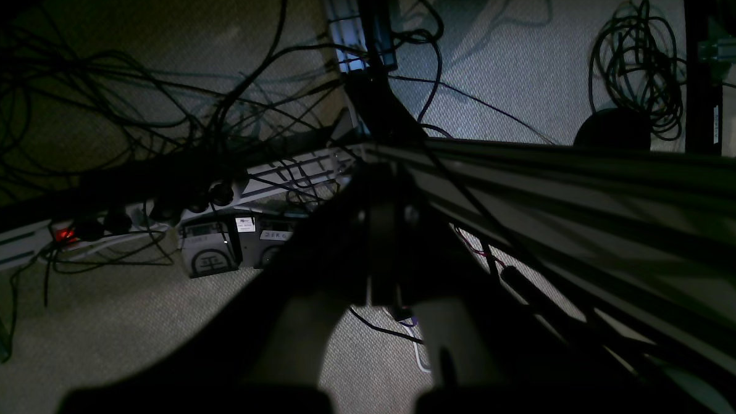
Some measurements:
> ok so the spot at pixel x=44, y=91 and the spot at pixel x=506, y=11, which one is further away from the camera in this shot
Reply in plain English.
The farther one is the spot at pixel x=506, y=11.
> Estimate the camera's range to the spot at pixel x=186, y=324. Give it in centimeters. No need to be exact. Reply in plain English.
72 centimetres.
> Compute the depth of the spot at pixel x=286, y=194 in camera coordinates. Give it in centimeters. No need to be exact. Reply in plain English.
Estimated at 66 centimetres.
